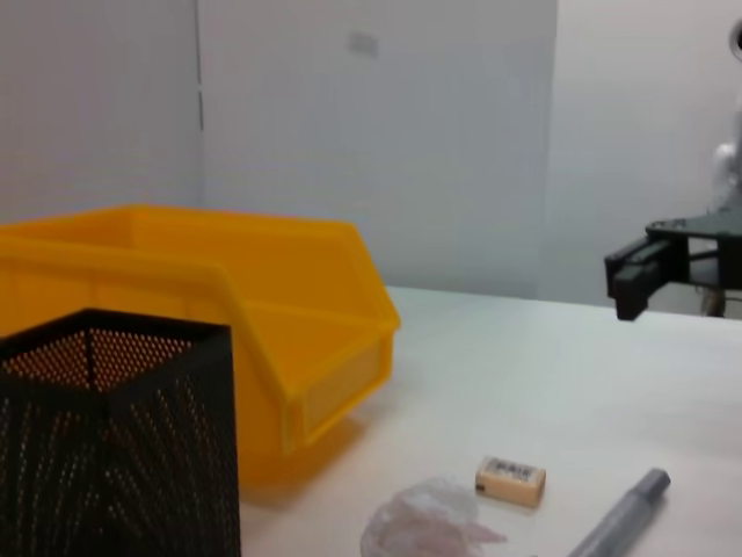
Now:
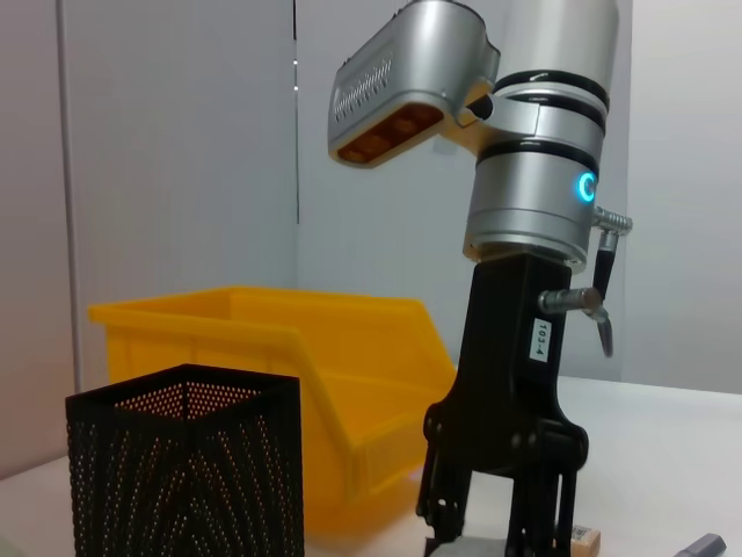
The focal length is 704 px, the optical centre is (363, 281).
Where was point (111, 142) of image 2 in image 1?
out of view
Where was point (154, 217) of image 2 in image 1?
[35, 123]
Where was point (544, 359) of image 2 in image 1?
moved
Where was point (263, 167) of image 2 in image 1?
[161, 67]
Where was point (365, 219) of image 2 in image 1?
[277, 129]
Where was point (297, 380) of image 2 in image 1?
[228, 328]
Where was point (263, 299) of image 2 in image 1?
[171, 222]
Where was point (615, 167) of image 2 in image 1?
[541, 78]
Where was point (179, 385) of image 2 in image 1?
[80, 334]
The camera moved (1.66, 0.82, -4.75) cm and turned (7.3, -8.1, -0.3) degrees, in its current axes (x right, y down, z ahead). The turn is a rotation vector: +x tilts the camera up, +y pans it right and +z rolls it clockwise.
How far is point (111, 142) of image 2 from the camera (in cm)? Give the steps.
Match in image 1: out of view, so can't triangulate
Depth by eye ≈ 59.4 cm
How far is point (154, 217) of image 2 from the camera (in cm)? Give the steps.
Match in image 1: (35, 123)
Lens distortion: small
Without the rotation = (35, 123) rotated by (-7.3, 8.1, 0.3) degrees = (155, 220)
Parallax in y = 220 - 217 = 3 px, too small to triangulate
Depth by eye ≈ 64.8 cm
